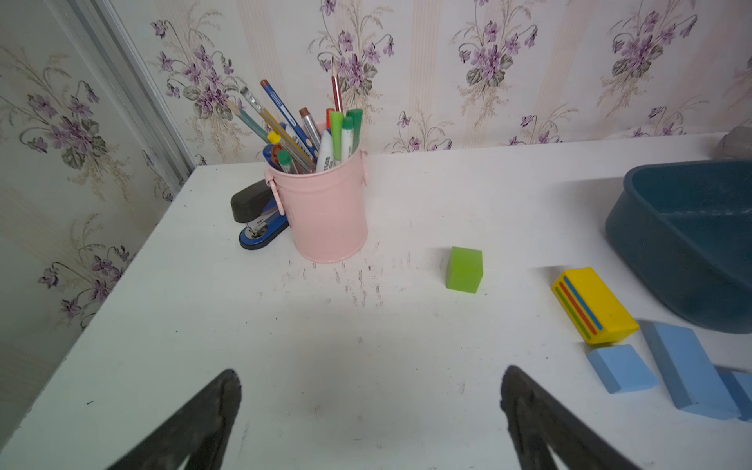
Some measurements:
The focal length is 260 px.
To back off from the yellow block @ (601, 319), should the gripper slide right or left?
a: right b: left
b: left

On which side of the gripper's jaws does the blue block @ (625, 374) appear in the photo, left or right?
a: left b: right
b: right

